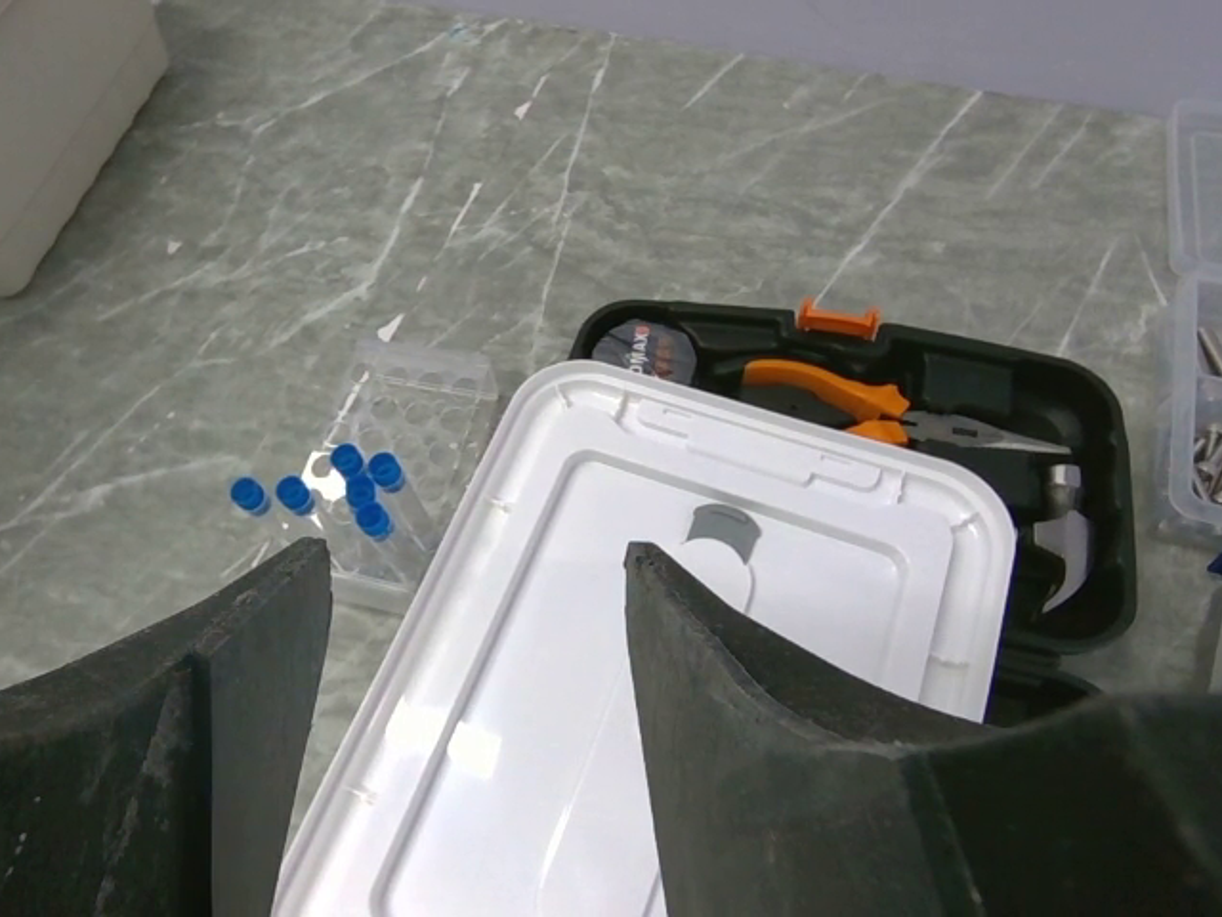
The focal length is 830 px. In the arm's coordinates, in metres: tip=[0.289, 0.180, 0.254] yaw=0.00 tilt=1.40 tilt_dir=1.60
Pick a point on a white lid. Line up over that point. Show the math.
White lid: pixel (476, 816)
Spot straight below the gripper: (579, 764)
Offset right in the picture ≈ -0.041 m
Offset up in the picture ≈ -0.019 m
Picture right, in the arm's axes = (cos(yaw), sin(yaw)) = (cos(0.00), sin(0.00)) = (1.000, 0.000)
Picture up, in the arm's axes = (-sin(yaw), cos(yaw)) = (0.000, 1.000)
Move = offset right × picture right + offset up × picture up = -0.041 × (1.000, 0.000) + (-0.019) × (0.000, 1.000) = (-0.041, -0.019) m
New position = tip + move = (0.289, 0.180) + (-0.041, -0.019) = (0.248, 0.161) m
Length of the move = √((-0.041)² + (-0.019)²) = 0.045 m
Already lined up (within 0.02 m)? 0.045 ≥ 0.02, so no
